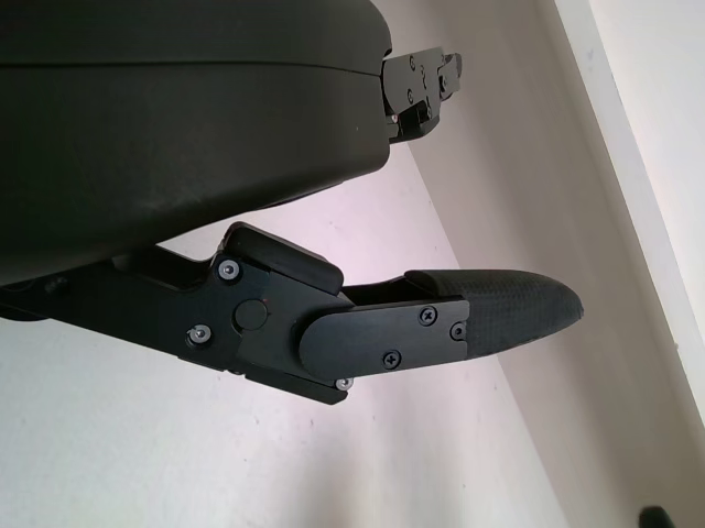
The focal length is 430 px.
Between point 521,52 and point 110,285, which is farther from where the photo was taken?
point 521,52

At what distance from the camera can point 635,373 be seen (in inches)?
21.21

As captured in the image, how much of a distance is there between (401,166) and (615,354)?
1.177 feet

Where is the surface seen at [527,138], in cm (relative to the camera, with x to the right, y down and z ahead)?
(20.1, -14.0, 49.2)

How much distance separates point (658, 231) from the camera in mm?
448

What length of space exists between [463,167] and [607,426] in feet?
1.299

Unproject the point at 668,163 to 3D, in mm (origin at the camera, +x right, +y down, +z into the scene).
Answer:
(336, -103, 454)

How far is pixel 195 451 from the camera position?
0.579 feet

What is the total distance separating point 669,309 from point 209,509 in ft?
1.664

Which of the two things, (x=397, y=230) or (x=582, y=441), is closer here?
(x=397, y=230)

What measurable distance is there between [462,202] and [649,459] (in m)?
0.426

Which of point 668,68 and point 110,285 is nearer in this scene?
point 110,285

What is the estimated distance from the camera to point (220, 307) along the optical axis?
7.6 cm

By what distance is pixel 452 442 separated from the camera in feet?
1.238

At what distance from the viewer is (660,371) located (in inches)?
20.75

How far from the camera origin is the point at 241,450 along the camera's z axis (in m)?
0.196

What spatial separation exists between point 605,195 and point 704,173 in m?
0.094

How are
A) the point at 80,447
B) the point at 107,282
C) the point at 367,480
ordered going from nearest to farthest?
the point at 107,282, the point at 80,447, the point at 367,480

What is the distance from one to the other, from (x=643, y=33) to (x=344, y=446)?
0.481 metres

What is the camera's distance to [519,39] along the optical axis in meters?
0.464

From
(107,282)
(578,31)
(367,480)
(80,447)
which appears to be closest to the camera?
(107,282)

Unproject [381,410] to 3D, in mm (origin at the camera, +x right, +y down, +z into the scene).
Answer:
(21, 105, 300)

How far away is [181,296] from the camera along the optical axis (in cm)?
7.3
